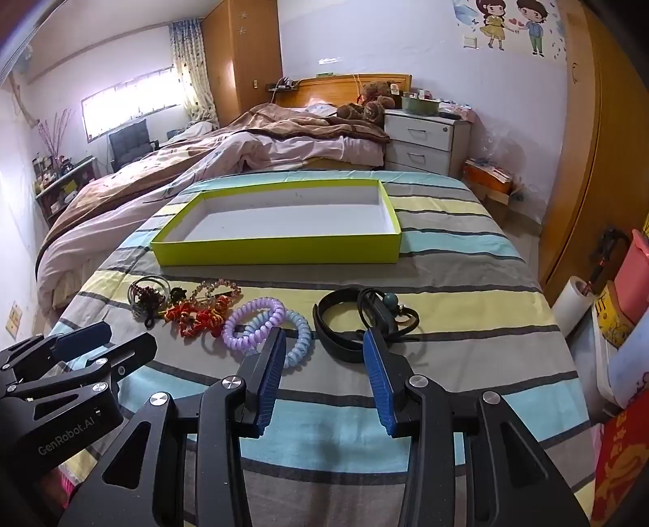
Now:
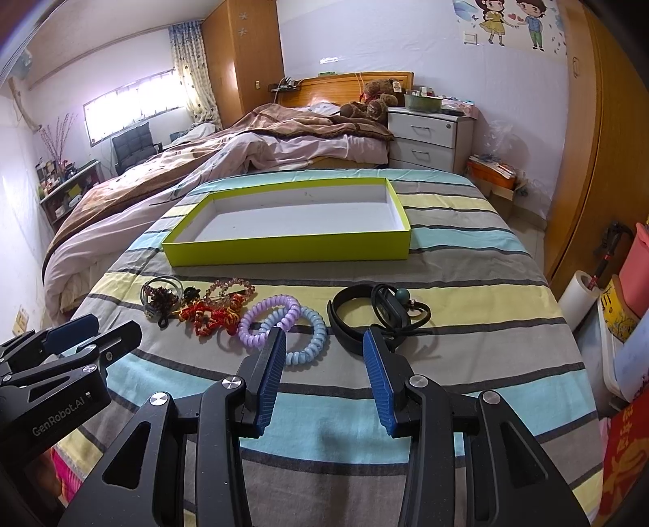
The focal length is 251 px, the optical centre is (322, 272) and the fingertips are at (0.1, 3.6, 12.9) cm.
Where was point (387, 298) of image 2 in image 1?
[374, 303]
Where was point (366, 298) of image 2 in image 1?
[353, 303]
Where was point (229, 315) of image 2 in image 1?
[213, 317]
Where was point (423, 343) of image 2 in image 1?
[411, 350]
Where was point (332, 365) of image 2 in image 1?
[315, 371]
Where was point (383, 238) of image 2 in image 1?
[373, 241]
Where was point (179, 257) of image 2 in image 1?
[168, 257]
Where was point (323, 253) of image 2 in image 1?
[311, 256]
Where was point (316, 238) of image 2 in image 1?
[306, 240]
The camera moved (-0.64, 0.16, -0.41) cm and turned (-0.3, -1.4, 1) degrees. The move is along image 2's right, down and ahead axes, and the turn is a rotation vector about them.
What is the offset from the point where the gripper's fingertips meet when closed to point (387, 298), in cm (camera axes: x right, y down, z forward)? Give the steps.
Same point in image 1: (374, 303)
Lens distortion: small
Corrected for the turn = (374, 303) rotated by (0.3, 1.4, -1) degrees = (381, 301)
Shift in x = 381 - 387 = -6 px, too small to triangulate
Depth ≈ 19.0 cm
Right of the camera ≈ 5.1 cm
Down from the camera ≈ 2.1 cm
Offset = (right, down, depth) - fingertips = (5.1, 2.1, 19.0) - (0.1, 3.6, 12.9) = (5.0, -1.5, 6.1) cm
If I closed now, would that point be between the fingertips? no
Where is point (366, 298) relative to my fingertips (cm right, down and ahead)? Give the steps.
Same point in image 1: (353, 303)
Lens distortion: small
Corrected for the turn = (353, 303) rotated by (0.3, 1.4, -1) degrees = (360, 301)
Shift in x = 360 - 366 = -6 px, too small to triangulate
Depth ≈ 21.0 cm
Right of the camera ≈ 3.8 cm
Down from the camera ≈ 2.3 cm
Offset = (right, down, depth) - fingertips = (3.8, 2.3, 21.0) - (0.1, 3.6, 12.9) = (3.7, -1.3, 8.1) cm
If I closed now, would that point be between the fingertips? no
